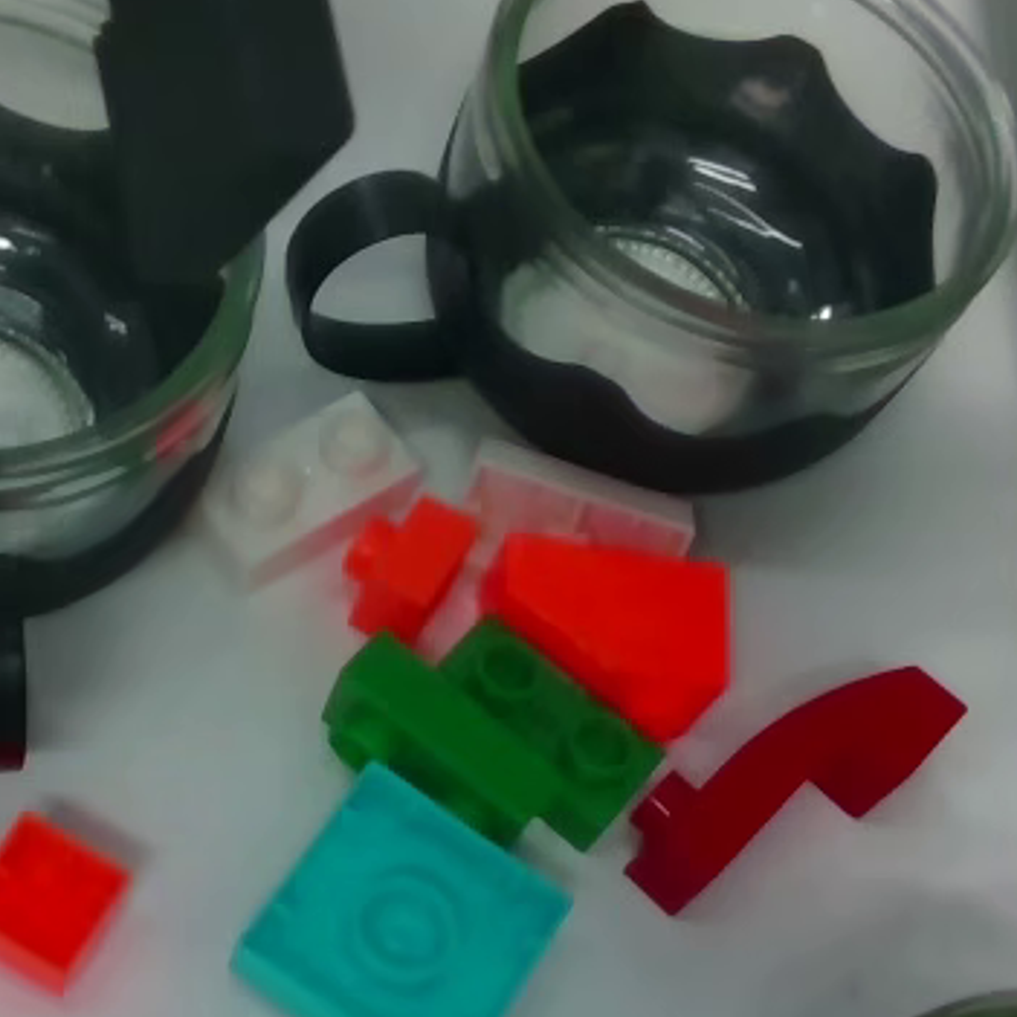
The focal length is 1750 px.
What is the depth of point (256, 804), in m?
0.232
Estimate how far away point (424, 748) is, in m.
0.224
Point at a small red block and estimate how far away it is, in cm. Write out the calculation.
Pixel: (42, 899)
Endpoints: (5, 961), (80, 840)
Size in pixels = √((80 − 5)² + (961 − 840)²) = 142 px
Physical size ≈ 1.7 cm
Depth = focal length × physical size ÷ size in pixels = 1750 × 1.7 ÷ 142 = 21.0 cm
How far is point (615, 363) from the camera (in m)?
0.231
